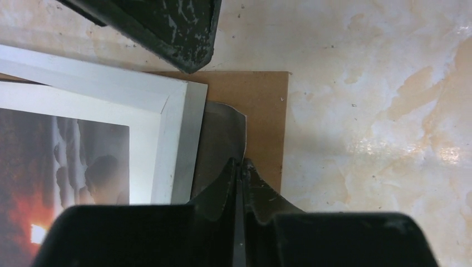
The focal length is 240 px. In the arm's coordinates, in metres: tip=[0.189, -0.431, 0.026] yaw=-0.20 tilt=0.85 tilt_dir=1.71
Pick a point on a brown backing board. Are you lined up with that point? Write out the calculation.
Brown backing board: pixel (251, 91)
Spot straight below the gripper: (244, 162)
Error right in the image ~ 0.004 m
Error up in the image ~ 0.046 m
Image right, in the arm's axes = (cos(yaw), sin(yaw)) = (cos(-0.20), sin(-0.20)) = (0.980, -0.199)
Image up, in the arm's axes = (-sin(yaw), cos(yaw)) = (0.199, 0.980)
Move = error right * image right + error up * image up = 0.004 * (0.980, -0.199) + 0.046 * (0.199, 0.980) = (0.013, 0.044) m
Goal = tip + move = (0.189, -0.431) + (0.013, 0.044) = (0.202, -0.387) m
Distance to move = sqrt(0.013**2 + 0.044**2) = 0.046 m
Lined up (within 0.02 m)? 0.046 >= 0.02, so no
